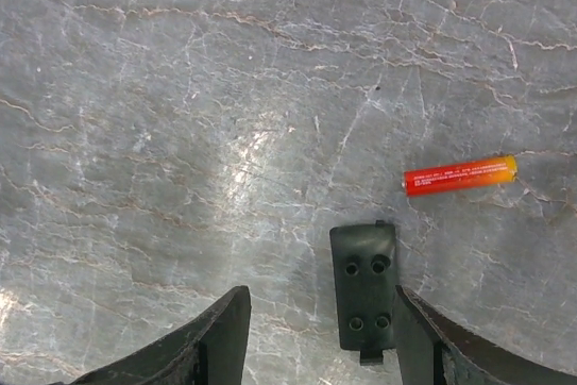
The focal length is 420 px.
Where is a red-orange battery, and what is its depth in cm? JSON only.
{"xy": [498, 170], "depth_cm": 15.9}
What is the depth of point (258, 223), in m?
0.183
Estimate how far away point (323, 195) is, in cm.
17.8
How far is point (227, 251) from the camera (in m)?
0.187
